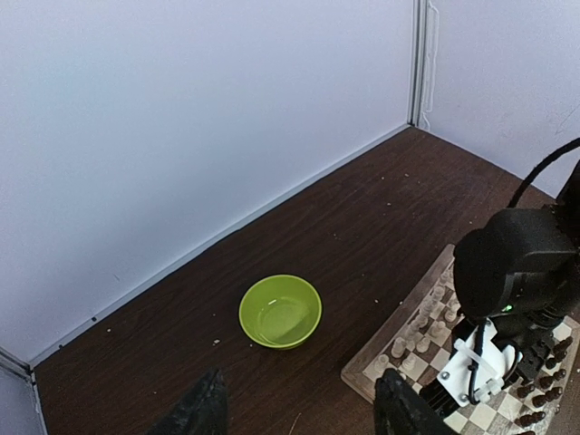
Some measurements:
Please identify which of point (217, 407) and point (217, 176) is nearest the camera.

Point (217, 407) is closest.

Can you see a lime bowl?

yes

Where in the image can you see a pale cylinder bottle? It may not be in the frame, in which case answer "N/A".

N/A

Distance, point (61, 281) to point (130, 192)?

Roughly 20.7 centimetres in a straight line.

